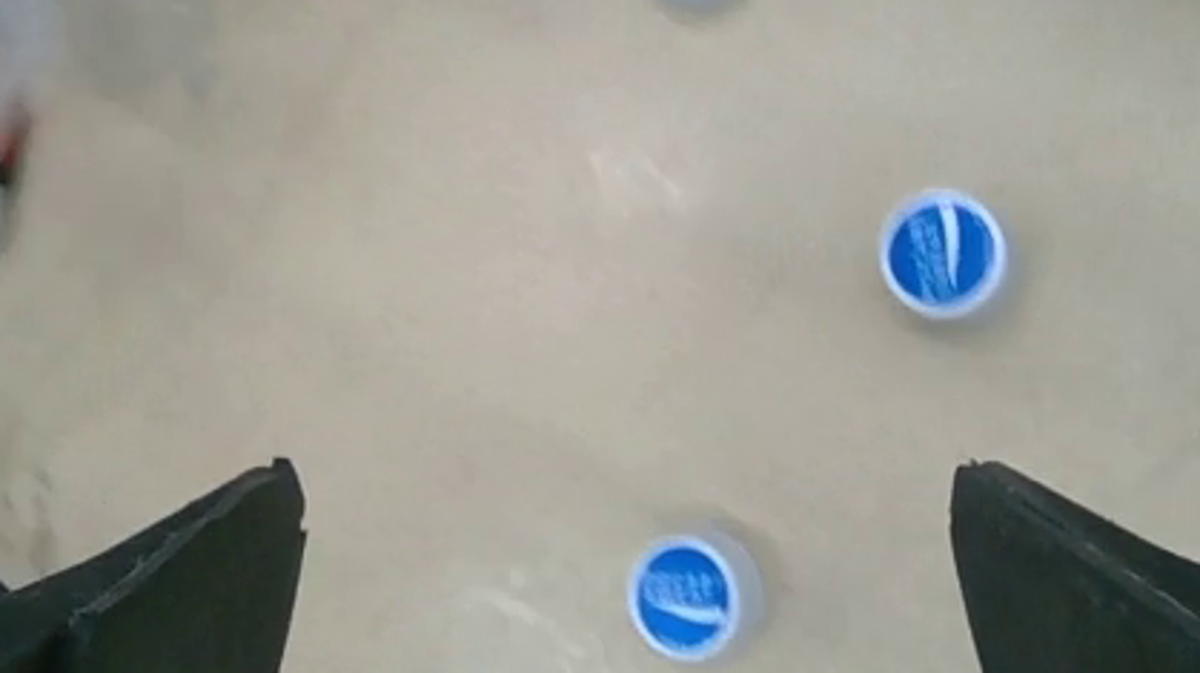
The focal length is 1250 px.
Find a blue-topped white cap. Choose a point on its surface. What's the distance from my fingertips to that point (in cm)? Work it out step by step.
Where the fingertips would meet: at (626, 502), depth ≈ 14.6 cm
Blue-topped white cap: at (940, 244), depth ≈ 28.8 cm
Forward = object depth - fingertip depth = 28.8 - 14.6 = 14.2 cm
Right of the fingertips ≈ 7.1 cm
Down from the fingertips ≈ -2.5 cm
Distance = sqrt(forward^2 + right^2 + down^2) = sqrt(14.2^2 + 7.1^2 + (-2.5)^2) = 16.1 cm
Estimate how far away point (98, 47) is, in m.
0.437
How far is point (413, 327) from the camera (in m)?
0.362
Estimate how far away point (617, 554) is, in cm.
32.4
